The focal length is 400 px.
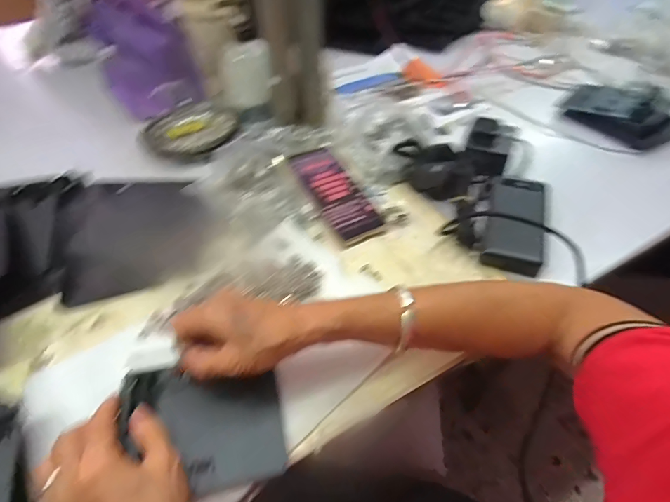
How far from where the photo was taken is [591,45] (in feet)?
2.905

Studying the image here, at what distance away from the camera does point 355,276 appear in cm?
45.3

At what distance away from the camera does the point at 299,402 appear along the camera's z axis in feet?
1.173

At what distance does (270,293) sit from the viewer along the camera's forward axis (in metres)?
0.433

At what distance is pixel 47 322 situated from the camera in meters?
0.423

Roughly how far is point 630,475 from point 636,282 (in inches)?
35.88

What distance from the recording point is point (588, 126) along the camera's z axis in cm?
65.3

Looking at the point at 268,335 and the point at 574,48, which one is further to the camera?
the point at 574,48

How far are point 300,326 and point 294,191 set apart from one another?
10.04 inches

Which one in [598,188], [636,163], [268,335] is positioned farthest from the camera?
[598,188]

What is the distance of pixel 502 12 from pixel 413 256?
2.557 ft

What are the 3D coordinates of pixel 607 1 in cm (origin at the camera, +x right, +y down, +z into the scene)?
(74.2, -68.3, 108.6)

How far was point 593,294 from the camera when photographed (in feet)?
1.088

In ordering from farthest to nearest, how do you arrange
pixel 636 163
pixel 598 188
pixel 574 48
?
pixel 574 48 → pixel 598 188 → pixel 636 163

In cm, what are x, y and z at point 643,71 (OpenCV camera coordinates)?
(61.0, -35.6, 78.6)

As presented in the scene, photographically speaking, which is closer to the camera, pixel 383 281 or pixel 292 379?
pixel 292 379

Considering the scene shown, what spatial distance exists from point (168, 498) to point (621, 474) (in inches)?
11.77

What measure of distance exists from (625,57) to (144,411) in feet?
3.557

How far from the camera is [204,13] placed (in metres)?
0.575

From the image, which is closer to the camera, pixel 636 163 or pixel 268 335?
pixel 268 335

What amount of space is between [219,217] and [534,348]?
388mm

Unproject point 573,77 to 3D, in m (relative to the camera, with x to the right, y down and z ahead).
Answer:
(0.459, -0.335, 0.767)

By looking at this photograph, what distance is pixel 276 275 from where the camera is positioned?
44.7cm
